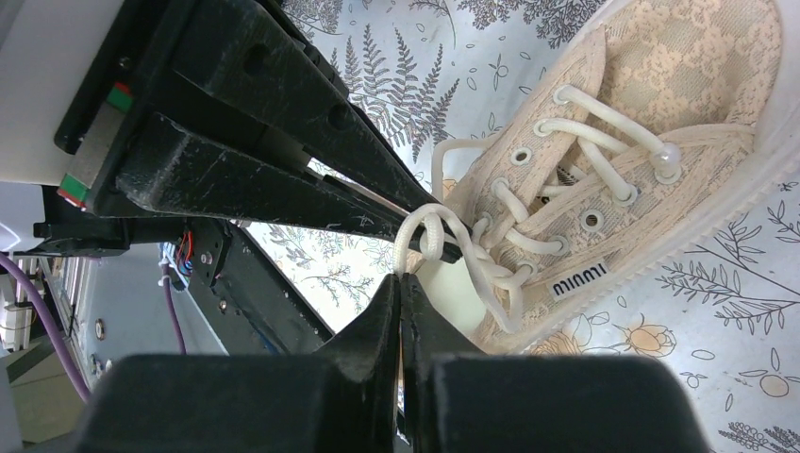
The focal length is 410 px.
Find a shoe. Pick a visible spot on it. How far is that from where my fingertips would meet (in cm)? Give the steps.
Where the fingertips would meet: pixel (401, 281), depth ≈ 14.9 cm
Shoe: pixel (645, 145), depth ≈ 14.6 cm
Ahead = object depth - fingertip depth = 14.6 - 14.9 = -0.3 cm
Right of the fingertips ≈ 8.8 cm
Down from the fingertips ≈ -4.9 cm
Distance = √(ahead² + right² + down²) = √((-0.3)² + 8.8² + (-4.9)²) = 10.1 cm
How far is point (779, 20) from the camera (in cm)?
13.0
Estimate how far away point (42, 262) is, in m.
1.01
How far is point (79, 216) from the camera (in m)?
0.38
